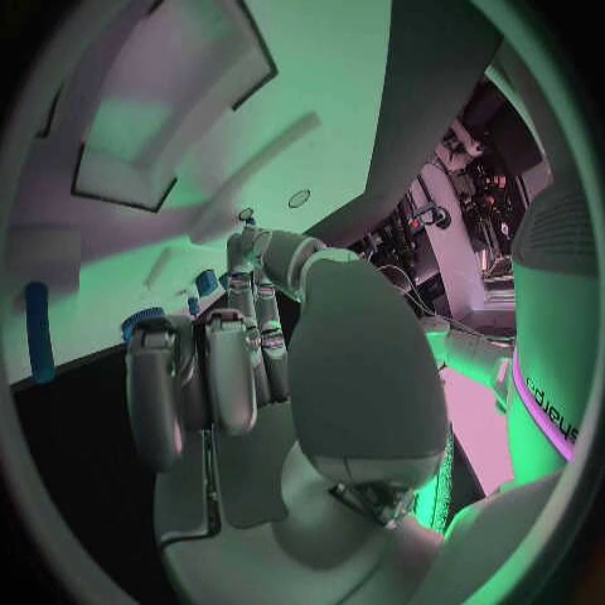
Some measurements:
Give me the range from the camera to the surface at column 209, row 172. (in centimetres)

Maybe 7.5 centimetres.

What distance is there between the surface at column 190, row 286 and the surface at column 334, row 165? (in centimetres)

roughly 18.9 centimetres

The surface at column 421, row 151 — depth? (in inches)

That's 6.7 inches.

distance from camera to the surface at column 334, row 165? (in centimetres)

About 13.2 centimetres from the camera.

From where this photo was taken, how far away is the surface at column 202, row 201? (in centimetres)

The camera is 8.9 centimetres from the surface at column 202, row 201.

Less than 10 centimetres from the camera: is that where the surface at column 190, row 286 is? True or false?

false

